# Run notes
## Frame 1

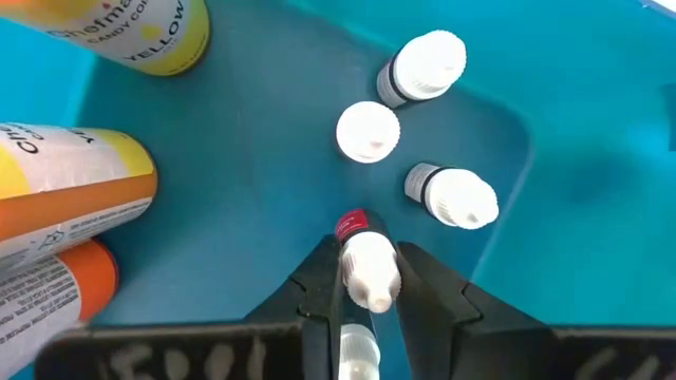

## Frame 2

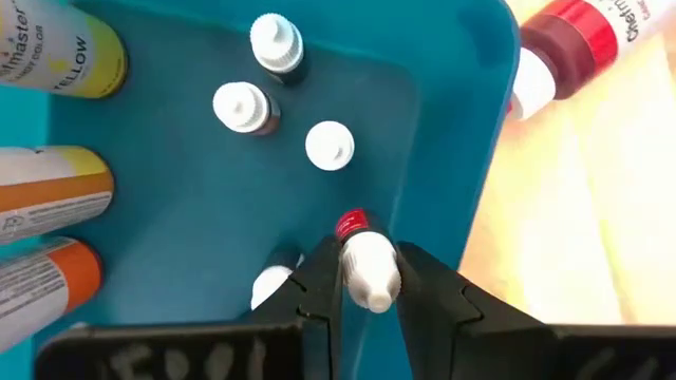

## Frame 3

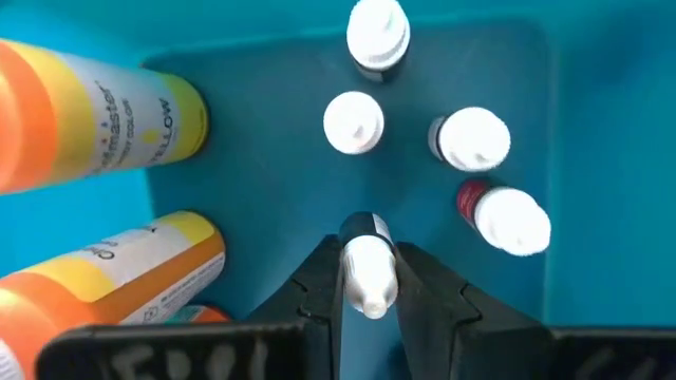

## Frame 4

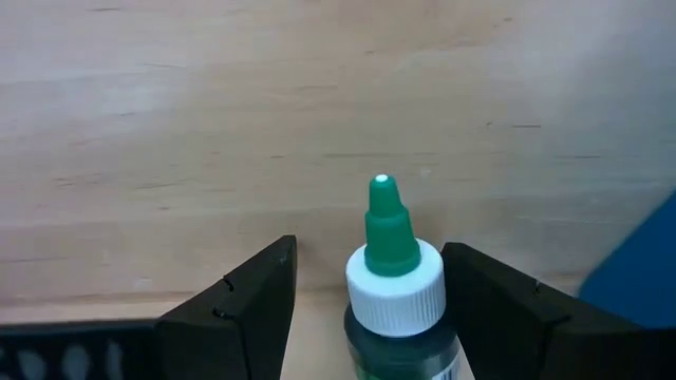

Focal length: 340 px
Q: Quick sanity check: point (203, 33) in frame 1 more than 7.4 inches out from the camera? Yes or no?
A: No.
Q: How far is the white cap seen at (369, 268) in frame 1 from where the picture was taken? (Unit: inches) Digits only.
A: 3.7
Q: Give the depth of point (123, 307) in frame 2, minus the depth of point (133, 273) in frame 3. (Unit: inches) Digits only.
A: 2.8
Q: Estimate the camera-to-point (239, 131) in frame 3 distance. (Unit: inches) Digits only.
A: 5.5
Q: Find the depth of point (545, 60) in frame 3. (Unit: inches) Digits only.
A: 4.8
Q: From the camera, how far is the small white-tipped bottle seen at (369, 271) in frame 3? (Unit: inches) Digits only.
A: 3.1
